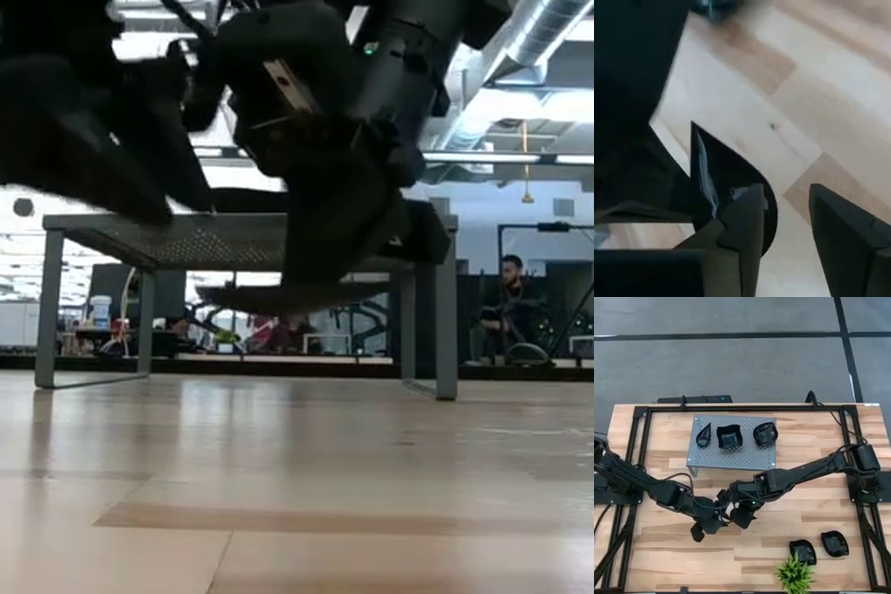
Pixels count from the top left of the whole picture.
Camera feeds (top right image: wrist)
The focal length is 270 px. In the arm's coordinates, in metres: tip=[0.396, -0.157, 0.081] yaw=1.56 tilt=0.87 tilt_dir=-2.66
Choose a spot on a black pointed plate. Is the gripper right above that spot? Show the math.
Black pointed plate: at (720, 178)
Where the gripper would land: (841, 222)
Offset right in the image ≈ -0.059 m
Offset up in the image ≈ 0.024 m
Image right, in the arm's axes = (cos(yaw), sin(yaw)) = (cos(1.56), sin(1.56)) = (0.011, 1.000)
Image up, in the arm's axes = (-sin(yaw), cos(yaw)) = (-1.000, 0.011)
Move = offset right × image right + offset up × image up = -0.059 × (0.011, 1.000) + 0.024 × (-1.000, 0.011) = (-0.025, -0.059) m
Target = tip + move = (0.396, -0.157) + (-0.025, -0.059) = (0.371, -0.216) m
Distance to move = √((-0.025)² + (-0.059)²) = 0.064 m
Lined up (within 0.02 m)? 0.064 ≥ 0.02, so no
